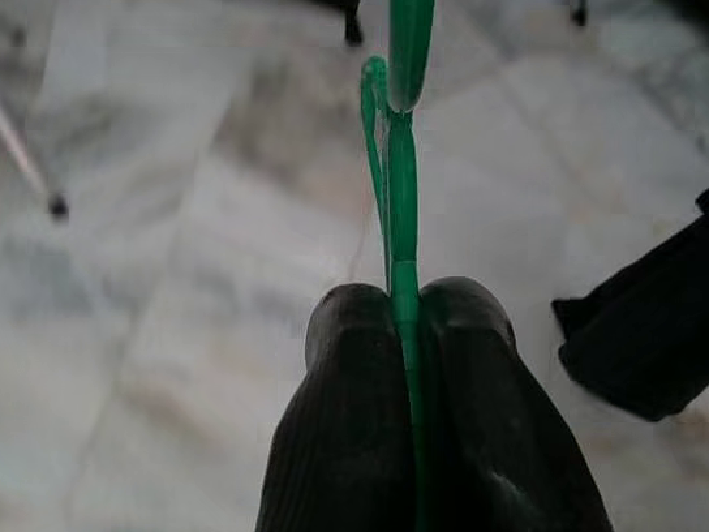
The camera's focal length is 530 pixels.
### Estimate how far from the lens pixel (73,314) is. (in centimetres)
Estimated at 81.0 cm.

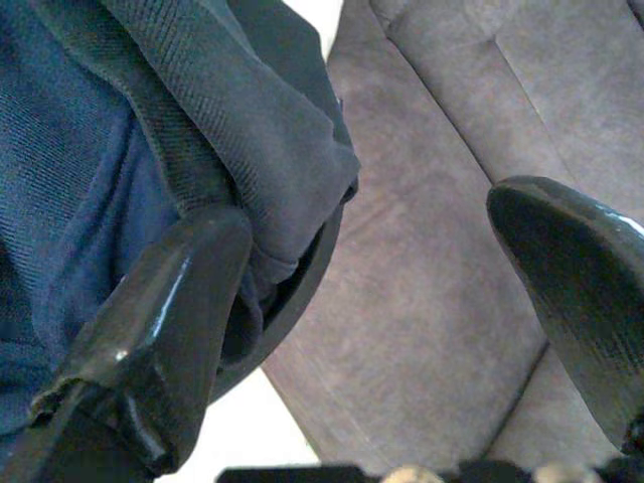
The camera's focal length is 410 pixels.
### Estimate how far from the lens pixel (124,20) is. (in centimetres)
Estimated at 8.2 cm.

